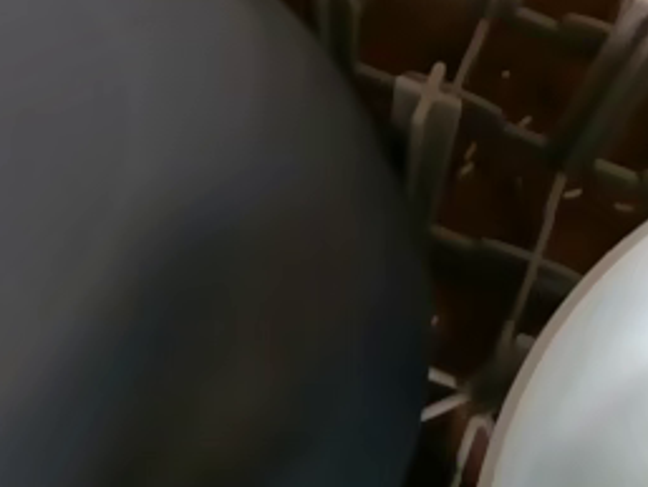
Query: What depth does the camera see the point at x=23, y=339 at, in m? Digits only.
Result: 0.121
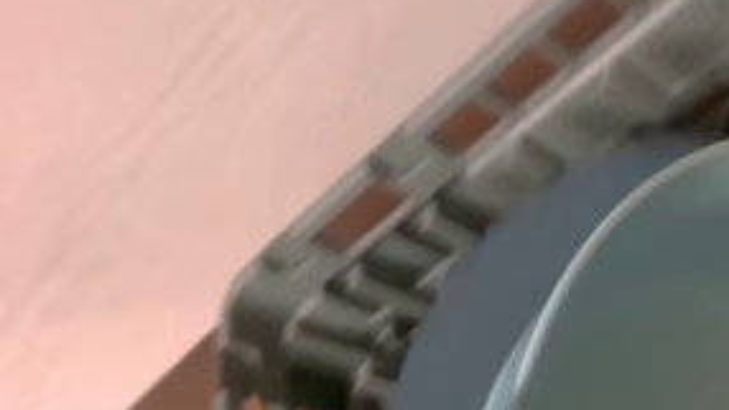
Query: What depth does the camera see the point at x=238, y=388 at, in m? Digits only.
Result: 0.455
